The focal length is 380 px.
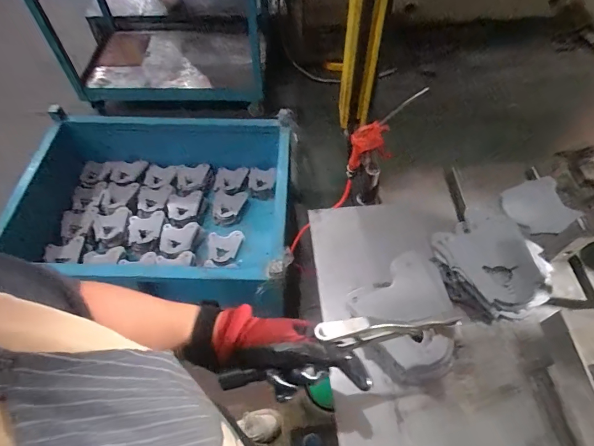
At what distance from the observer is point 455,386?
528mm

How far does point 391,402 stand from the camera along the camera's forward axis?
516 millimetres

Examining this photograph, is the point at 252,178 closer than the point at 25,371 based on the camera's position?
No

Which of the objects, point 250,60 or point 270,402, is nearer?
point 270,402

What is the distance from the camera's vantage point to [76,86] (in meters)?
2.002

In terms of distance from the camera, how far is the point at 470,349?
561 millimetres

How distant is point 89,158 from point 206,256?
71.6cm

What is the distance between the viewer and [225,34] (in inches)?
92.87

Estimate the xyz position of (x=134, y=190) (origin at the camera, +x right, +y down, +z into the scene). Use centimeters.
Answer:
(-69.1, -13.8, 163.1)

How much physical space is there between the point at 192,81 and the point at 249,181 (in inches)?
30.66

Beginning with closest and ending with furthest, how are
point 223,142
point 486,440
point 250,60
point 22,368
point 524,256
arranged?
point 22,368
point 486,440
point 524,256
point 223,142
point 250,60

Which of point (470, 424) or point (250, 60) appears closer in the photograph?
point (470, 424)

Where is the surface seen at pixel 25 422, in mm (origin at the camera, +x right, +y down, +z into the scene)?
(-135, 99, 190)

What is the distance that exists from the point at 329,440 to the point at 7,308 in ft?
1.568

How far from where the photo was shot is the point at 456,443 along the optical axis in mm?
488

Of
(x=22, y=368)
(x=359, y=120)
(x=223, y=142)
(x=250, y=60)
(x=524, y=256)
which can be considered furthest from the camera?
(x=250, y=60)

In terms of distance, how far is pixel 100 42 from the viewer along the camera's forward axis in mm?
2307

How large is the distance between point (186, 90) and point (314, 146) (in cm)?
91.3

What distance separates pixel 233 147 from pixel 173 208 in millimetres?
372

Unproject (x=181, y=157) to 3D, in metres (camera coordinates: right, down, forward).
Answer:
(-0.533, -0.302, 1.762)

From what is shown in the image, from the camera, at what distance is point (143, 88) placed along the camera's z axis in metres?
2.079

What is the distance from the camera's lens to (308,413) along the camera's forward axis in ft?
1.864

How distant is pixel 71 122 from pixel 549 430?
1847mm
